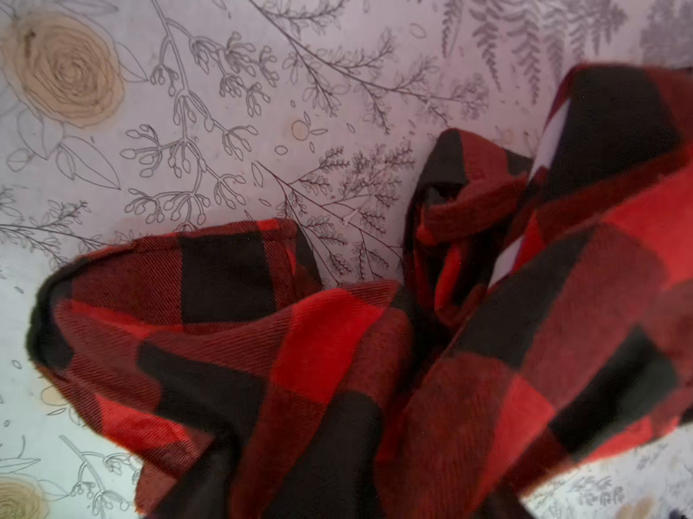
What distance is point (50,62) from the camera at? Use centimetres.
11.8 cm

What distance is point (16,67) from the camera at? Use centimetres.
11.5 cm

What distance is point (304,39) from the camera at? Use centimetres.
14.5 cm

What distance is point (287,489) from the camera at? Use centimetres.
6.0 cm

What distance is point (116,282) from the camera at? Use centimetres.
12.9 cm

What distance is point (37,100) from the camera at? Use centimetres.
11.9 cm

